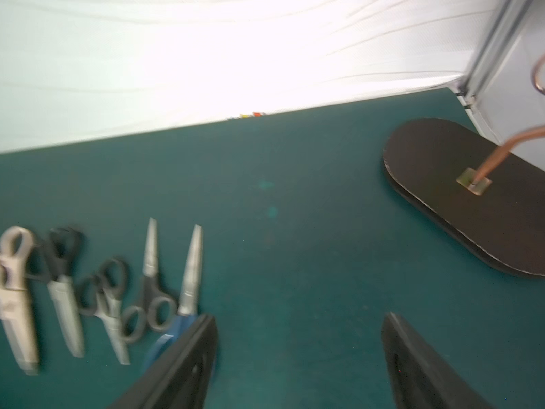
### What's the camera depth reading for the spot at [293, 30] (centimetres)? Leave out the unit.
32.5

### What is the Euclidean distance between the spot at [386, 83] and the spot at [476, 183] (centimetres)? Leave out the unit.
21.9

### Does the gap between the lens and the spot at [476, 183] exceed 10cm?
Yes.

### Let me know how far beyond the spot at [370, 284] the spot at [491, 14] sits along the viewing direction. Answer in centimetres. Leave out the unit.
4.4

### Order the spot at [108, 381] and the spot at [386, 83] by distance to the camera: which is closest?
spot at [108, 381]

